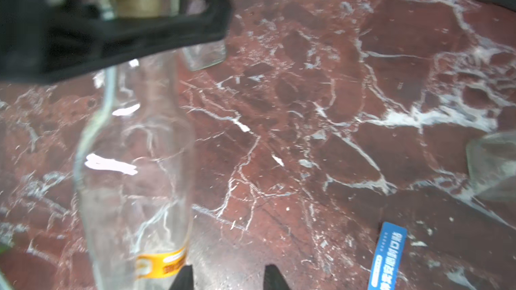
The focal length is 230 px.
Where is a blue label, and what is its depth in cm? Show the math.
Position in the image: (389, 250)
Endpoints: (371, 269), (396, 275)
Size in the image = sqrt((396 - 371)^2 + (275 - 269)^2) = 26 px
Actual size: about 2.2 cm
Depth = focal length * actual size / size in the image = 230 * 2.2 / 26 = 19.5 cm
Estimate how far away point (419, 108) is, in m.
0.229
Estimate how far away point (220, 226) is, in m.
0.242
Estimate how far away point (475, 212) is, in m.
0.205
